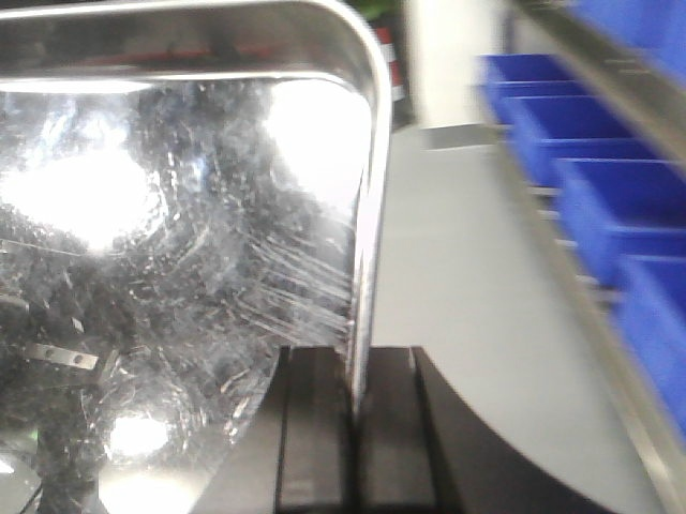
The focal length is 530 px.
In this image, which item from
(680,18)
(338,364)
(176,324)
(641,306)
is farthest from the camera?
(641,306)

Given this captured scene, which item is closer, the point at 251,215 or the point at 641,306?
the point at 251,215

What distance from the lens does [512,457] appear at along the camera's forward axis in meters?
0.074

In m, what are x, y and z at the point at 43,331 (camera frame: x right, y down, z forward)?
(-0.091, 0.028, 0.163)

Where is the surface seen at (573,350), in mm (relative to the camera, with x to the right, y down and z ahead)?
(608, 294, 1408)

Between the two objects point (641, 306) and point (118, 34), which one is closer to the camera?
point (118, 34)

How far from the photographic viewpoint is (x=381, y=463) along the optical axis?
82 mm

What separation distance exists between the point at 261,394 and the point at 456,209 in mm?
1756

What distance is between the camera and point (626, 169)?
1264 mm

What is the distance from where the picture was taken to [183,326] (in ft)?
0.472

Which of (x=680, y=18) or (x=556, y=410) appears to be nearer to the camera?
(x=680, y=18)

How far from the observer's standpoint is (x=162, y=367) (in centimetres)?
14.5

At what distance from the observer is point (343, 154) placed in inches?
6.44

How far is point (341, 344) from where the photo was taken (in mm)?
150

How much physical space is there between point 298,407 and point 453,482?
30 mm

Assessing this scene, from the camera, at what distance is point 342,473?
7.9cm

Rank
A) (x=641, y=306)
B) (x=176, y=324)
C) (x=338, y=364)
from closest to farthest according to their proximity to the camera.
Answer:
(x=338, y=364) → (x=176, y=324) → (x=641, y=306)

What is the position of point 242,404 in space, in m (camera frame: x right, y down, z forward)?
(-0.029, 0.048, 0.153)

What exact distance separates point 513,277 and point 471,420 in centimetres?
151.5

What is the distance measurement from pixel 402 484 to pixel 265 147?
10.6cm

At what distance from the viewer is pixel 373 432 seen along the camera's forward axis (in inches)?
3.48

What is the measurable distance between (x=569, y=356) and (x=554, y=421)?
0.225 metres

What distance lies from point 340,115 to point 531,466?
121 millimetres
